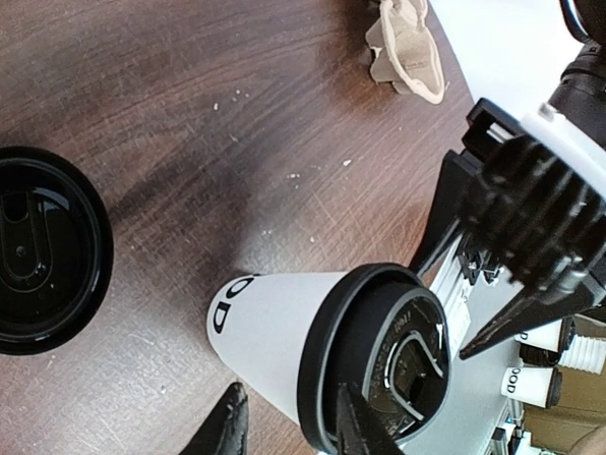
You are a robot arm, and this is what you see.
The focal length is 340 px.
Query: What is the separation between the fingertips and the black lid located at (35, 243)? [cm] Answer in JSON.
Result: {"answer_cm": 13.1}
